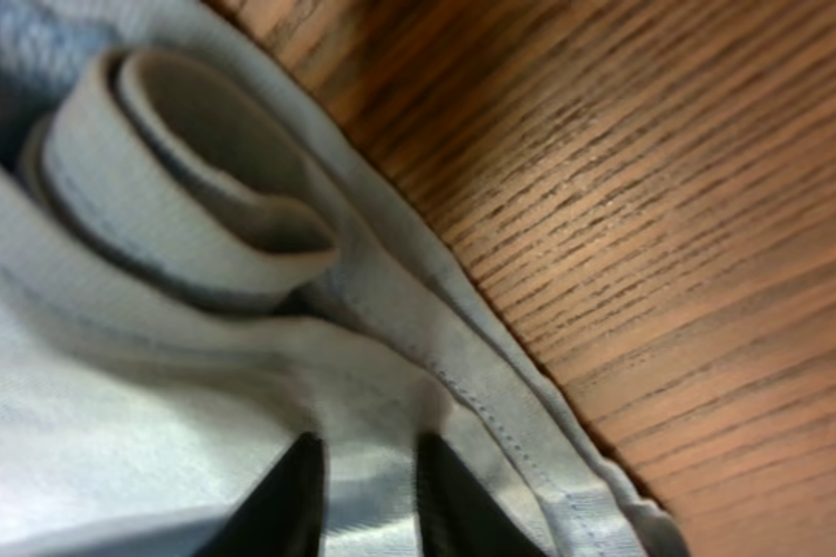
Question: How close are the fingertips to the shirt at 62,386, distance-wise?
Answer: 55 mm.

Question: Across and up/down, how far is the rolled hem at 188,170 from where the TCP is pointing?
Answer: Left 22 mm, up 57 mm.

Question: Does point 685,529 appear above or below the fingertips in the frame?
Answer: Below.

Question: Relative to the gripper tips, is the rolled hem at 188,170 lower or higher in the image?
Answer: Higher.

